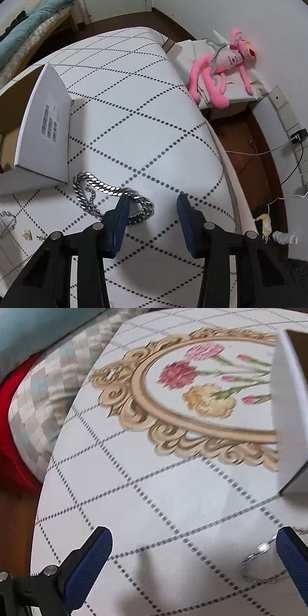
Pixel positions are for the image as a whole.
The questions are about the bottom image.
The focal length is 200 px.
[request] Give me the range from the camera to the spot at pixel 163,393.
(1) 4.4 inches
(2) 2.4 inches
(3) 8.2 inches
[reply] 3
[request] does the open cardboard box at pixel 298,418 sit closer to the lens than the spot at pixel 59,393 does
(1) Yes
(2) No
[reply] 1
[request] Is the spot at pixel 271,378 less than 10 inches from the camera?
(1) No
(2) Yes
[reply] 2
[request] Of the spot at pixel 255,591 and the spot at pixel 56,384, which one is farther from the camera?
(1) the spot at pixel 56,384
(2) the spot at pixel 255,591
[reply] 1
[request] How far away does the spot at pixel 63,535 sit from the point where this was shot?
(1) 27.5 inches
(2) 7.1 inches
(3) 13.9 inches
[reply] 2
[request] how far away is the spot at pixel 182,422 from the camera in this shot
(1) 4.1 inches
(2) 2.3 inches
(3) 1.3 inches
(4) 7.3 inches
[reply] 4
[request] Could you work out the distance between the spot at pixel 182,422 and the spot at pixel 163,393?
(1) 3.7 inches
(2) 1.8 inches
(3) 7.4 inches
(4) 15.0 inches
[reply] 2
